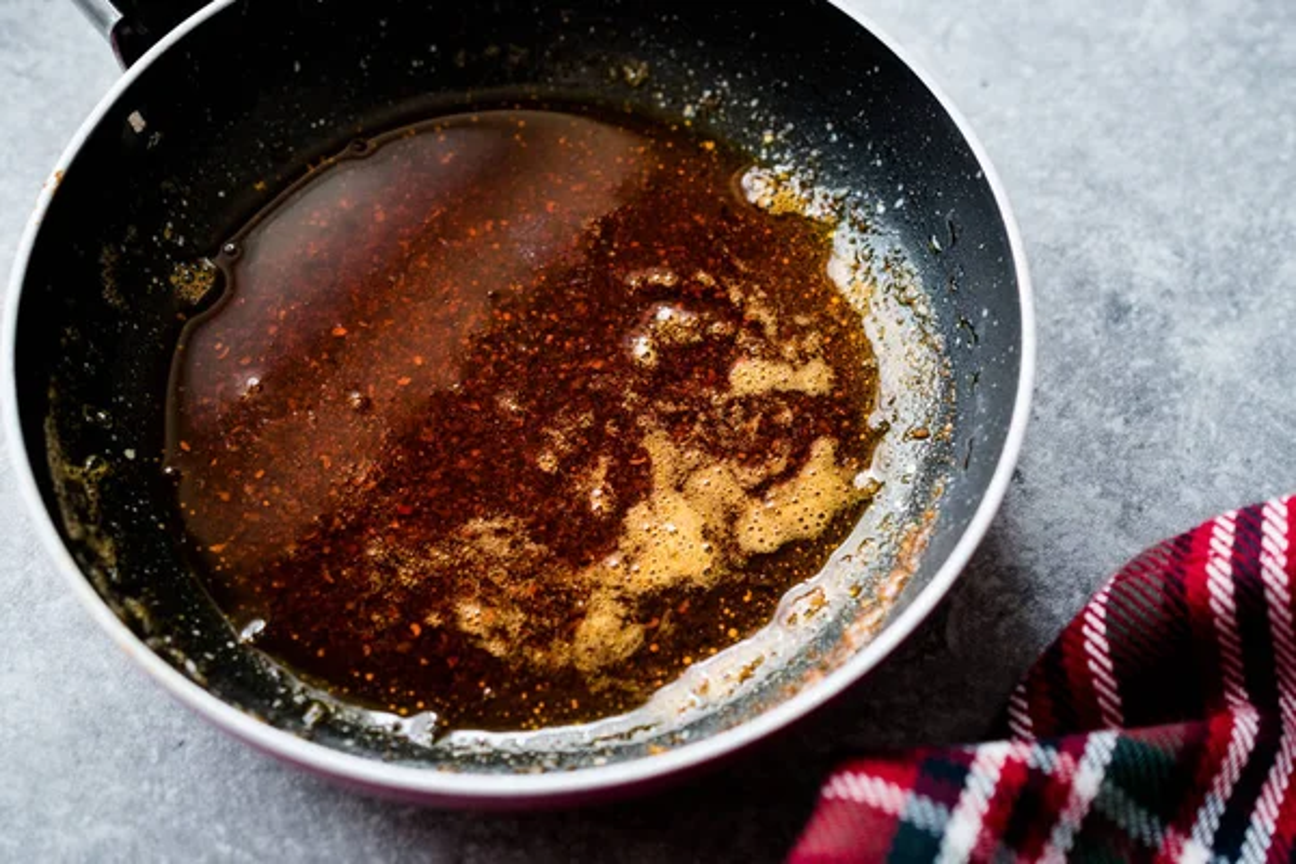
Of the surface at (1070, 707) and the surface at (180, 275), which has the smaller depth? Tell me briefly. Going with the surface at (1070, 707).
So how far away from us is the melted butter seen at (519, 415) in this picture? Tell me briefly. Approximately 0.432 m.
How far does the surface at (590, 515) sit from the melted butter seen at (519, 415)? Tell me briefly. Just about 0.031 m.
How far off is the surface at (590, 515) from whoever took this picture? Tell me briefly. Maybe 0.420 m.
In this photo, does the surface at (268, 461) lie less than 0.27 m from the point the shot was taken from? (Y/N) N.
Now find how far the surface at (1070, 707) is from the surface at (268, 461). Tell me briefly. About 0.190 m apart.
